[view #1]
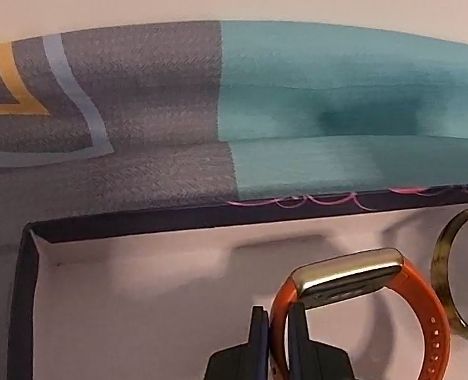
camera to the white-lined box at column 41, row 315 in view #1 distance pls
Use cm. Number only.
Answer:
13.0
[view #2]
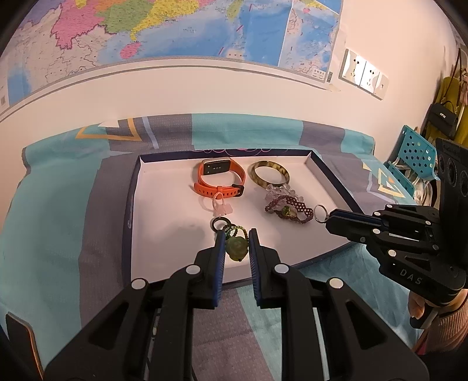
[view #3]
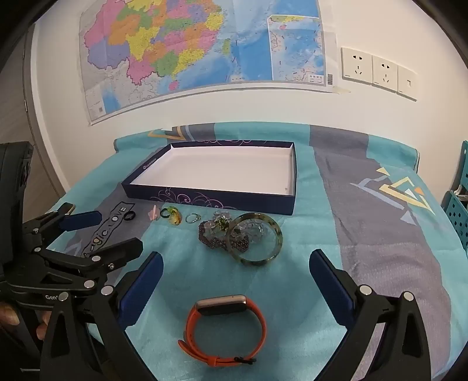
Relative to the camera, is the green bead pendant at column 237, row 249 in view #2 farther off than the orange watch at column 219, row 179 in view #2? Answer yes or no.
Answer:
no
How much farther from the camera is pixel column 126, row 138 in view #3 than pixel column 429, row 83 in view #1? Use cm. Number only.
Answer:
32.2
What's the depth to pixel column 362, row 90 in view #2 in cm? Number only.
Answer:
36.7
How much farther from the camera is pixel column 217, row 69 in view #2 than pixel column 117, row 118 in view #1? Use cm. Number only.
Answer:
5.4
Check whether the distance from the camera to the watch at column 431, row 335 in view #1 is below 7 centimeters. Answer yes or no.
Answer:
no
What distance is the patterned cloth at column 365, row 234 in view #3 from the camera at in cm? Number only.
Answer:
18.3
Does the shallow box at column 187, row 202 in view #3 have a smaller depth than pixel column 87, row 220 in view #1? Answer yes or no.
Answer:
no
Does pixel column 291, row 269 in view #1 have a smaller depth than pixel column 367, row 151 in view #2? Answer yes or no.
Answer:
yes
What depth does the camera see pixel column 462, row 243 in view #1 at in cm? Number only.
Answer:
17.6
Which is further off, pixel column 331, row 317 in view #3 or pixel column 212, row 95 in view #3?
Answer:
pixel column 212, row 95 in view #3
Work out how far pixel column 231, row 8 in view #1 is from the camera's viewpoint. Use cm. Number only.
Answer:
19.9
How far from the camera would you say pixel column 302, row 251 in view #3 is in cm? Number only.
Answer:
18.4
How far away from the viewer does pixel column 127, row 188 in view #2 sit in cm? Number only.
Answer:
21.6
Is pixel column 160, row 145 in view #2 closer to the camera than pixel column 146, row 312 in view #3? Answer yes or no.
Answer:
no
